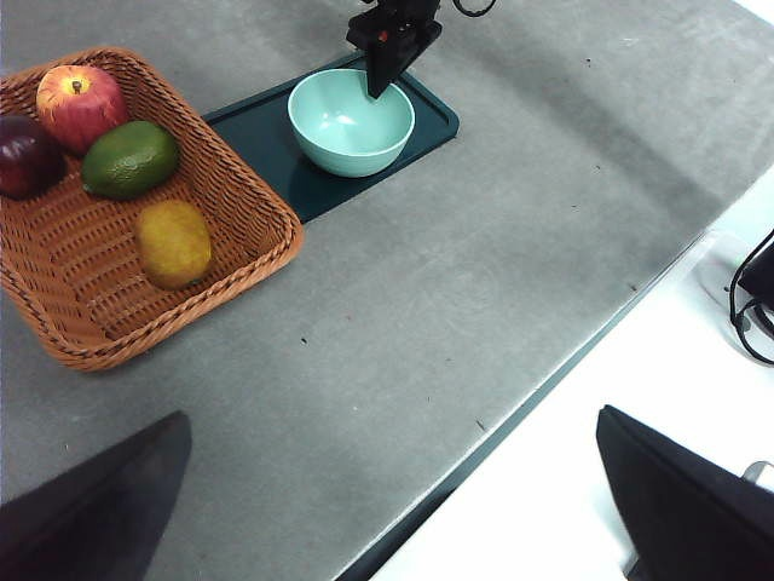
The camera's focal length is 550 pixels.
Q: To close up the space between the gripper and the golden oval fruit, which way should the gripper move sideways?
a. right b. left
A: b
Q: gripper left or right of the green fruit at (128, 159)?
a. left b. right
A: b
